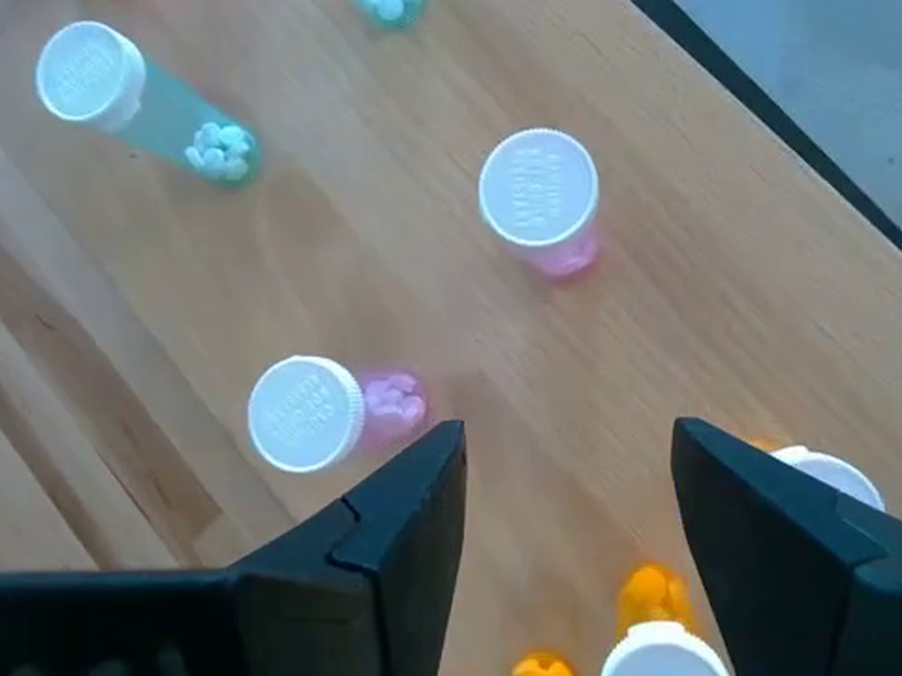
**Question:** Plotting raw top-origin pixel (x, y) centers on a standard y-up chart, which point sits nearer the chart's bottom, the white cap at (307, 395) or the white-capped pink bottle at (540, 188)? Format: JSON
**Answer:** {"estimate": "the white-capped pink bottle"}

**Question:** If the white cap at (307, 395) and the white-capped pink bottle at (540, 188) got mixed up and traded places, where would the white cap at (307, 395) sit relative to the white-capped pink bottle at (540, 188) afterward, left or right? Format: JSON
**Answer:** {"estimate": "right"}

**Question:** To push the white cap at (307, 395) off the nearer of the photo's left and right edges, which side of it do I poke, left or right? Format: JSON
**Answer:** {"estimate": "right"}

